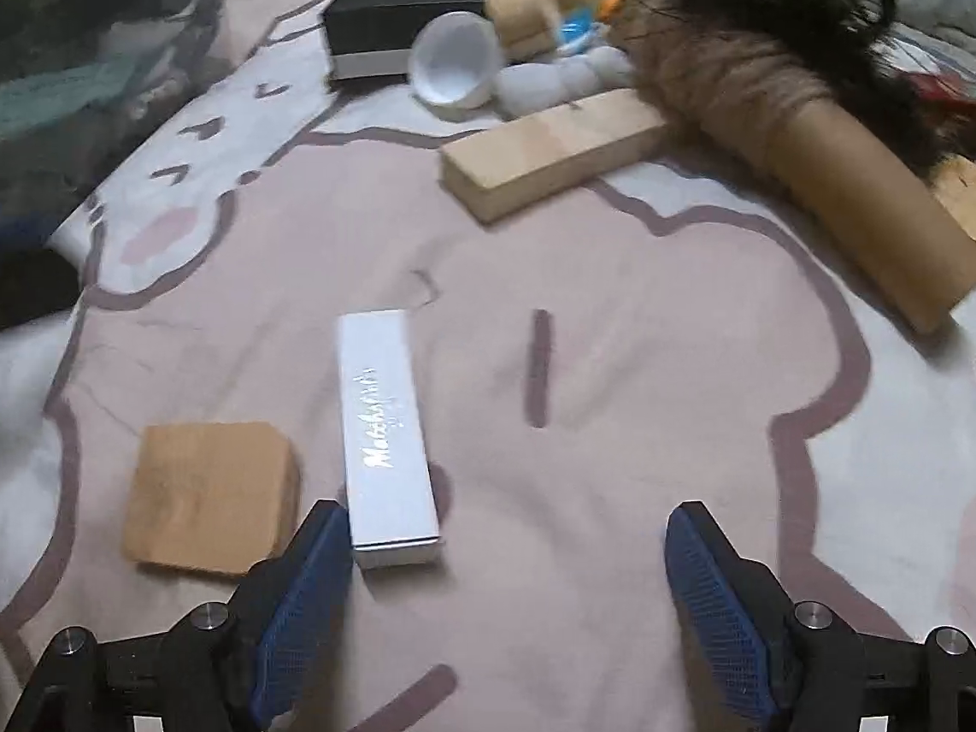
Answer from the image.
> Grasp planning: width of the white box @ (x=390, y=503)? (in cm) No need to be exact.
Roughly 2 cm.
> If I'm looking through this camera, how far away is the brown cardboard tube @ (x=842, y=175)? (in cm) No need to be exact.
The depth is 15 cm.
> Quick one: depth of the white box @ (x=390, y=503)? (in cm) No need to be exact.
Somewhere near 11 cm.
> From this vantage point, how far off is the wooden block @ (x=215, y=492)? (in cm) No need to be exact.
The wooden block @ (x=215, y=492) sits about 12 cm away.
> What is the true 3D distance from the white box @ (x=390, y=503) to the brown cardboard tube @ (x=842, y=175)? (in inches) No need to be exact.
They're about 7 in apart.
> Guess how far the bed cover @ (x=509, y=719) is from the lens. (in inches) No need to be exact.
Maybe 4 in.
